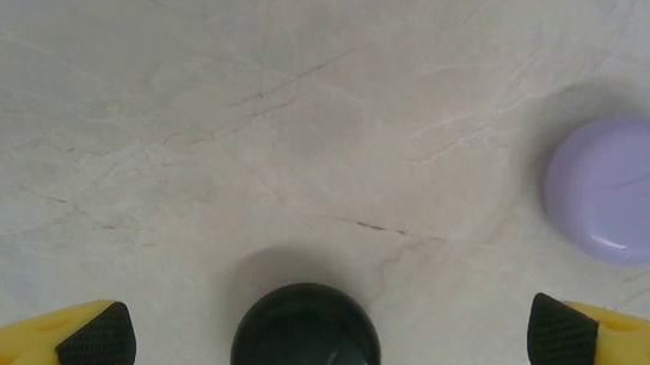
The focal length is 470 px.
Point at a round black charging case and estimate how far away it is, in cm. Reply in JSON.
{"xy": [306, 357], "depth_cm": 14.8}
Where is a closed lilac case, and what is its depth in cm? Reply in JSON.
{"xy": [625, 190], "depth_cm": 14.9}
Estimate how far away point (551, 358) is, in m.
0.085
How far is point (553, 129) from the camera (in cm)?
16.6
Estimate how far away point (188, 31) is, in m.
0.162
